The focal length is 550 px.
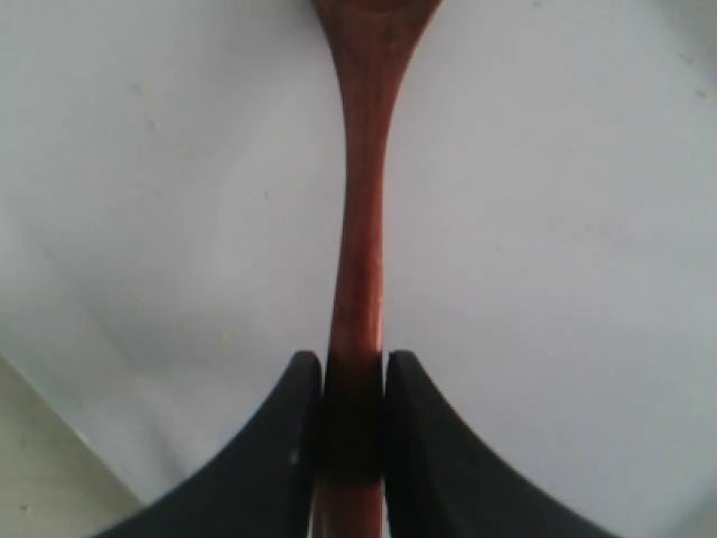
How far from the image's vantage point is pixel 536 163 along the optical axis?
13.9 centimetres

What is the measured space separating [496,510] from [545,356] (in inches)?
3.35

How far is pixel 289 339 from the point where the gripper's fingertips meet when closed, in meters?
0.025

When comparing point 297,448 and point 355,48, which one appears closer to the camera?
point 297,448

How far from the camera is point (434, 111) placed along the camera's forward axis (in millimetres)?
136

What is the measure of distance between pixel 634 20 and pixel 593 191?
4.3 cm

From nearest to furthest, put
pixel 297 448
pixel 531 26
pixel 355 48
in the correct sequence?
pixel 297 448, pixel 355 48, pixel 531 26

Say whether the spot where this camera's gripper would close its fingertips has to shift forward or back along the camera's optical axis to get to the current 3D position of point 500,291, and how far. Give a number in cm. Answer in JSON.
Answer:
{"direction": "forward", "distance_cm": 2.1}

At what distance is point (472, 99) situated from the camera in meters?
0.137

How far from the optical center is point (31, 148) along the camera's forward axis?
129 mm

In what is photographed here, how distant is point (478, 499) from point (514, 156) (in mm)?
92

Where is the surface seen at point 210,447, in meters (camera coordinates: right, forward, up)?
(-0.036, 0.136, -0.049)

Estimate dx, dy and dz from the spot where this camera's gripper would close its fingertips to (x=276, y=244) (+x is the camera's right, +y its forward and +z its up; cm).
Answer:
(-1.9, 1.5, 3.2)

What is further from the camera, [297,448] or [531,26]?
[531,26]

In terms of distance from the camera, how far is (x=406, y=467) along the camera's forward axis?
84 mm

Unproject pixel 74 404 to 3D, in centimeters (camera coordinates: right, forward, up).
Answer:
(-6.8, 13.5, -3.8)

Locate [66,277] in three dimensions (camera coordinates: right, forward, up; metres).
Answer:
(-0.068, 0.131, -0.007)

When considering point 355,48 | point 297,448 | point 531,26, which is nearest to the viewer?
point 297,448

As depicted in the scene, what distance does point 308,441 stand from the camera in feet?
0.280

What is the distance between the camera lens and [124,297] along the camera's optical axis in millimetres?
133

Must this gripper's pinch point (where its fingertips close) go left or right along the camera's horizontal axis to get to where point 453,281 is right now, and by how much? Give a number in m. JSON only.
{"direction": "right", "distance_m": 0.025}

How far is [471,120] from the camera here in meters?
0.137

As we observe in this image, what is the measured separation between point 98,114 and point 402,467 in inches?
4.07

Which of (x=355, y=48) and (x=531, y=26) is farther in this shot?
(x=531, y=26)

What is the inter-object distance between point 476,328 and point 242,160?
7.2 cm

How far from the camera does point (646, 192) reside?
0.465 feet

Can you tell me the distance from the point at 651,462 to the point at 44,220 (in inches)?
6.49
